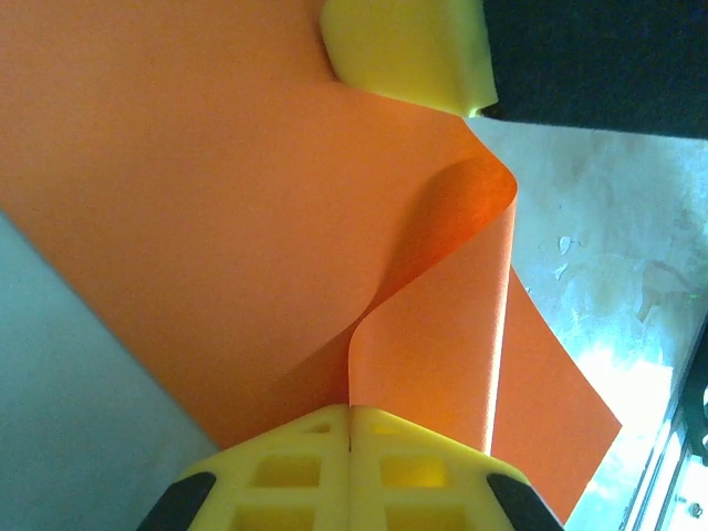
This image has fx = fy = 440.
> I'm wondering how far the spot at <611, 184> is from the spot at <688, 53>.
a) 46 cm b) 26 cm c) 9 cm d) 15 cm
d
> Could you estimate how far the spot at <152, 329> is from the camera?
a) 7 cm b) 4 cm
a
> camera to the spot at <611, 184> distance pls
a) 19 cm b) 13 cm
a
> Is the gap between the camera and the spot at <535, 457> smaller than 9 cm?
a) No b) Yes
a
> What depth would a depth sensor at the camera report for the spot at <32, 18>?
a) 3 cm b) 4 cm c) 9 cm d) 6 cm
d
